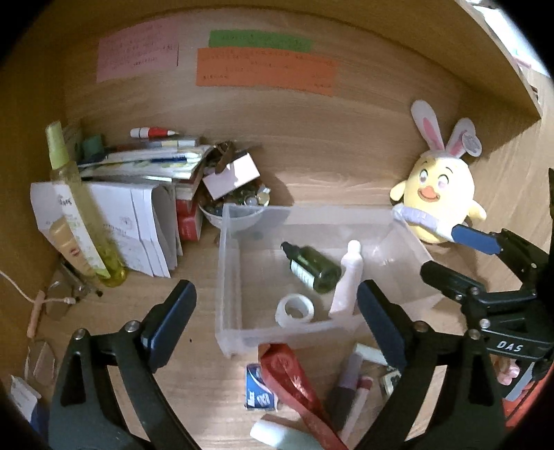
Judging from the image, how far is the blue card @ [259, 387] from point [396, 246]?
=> 0.272 m
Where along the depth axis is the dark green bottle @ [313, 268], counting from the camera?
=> 0.233 m
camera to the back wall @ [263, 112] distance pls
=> 0.294 m
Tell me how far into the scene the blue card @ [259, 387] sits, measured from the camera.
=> 0.157 m
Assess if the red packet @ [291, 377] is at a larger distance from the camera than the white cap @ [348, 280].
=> nope
